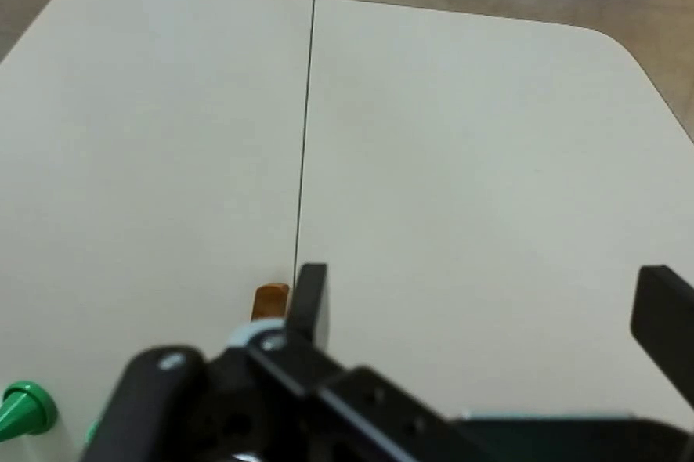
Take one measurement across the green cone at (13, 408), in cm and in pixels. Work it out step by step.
Actual size ≈ 5.9 cm
Edges: (8, 387), (20, 434)
Size in the image = √((20 - 8)² + (434 - 387)²) = 49 px
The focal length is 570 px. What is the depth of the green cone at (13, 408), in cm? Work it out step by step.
Distance from the camera = focal length × actual size / size in the image = 570 × 5.9 / 49 = 68.6 cm
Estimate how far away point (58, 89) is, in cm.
54.4
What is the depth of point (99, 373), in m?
0.641
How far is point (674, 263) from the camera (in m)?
0.434
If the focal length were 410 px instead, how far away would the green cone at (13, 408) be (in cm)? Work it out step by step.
Distance from the camera = focal length × actual size / size in the image = 410 × 5.9 / 49 = 49.4 cm
